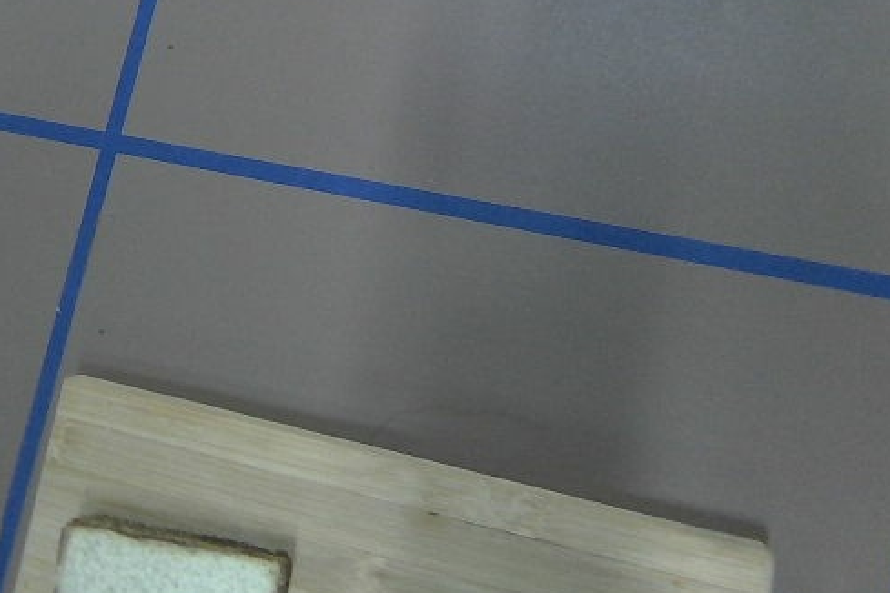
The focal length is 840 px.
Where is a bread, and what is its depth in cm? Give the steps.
Position in the image: (122, 570)
Endpoints: (60, 566), (290, 566)
Size in pixels = 290 - 60 = 230 px
Real size: about 10.9 cm
Depth = focal length * real size / size in pixels = 840 * 10.9 / 230 = 39.8 cm
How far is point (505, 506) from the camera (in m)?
0.36
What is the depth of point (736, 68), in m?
0.39
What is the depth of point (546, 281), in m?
0.39
